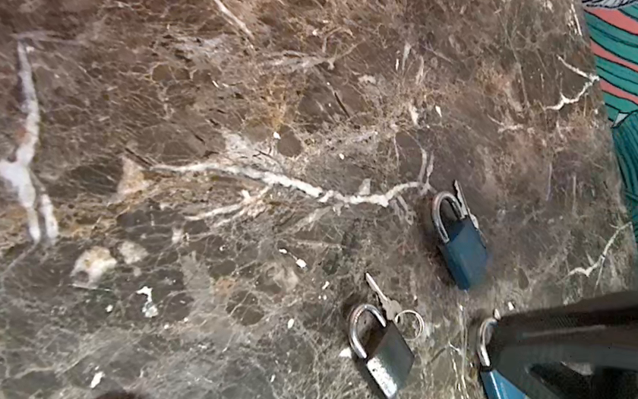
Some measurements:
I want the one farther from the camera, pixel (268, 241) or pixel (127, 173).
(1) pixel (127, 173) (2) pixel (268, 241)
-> 2
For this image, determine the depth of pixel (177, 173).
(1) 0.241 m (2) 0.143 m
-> 1
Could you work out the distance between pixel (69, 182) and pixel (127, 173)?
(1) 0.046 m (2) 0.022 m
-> 2
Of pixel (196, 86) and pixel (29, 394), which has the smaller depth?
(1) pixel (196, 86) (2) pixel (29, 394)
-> 2
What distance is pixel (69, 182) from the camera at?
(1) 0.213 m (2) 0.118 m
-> 1
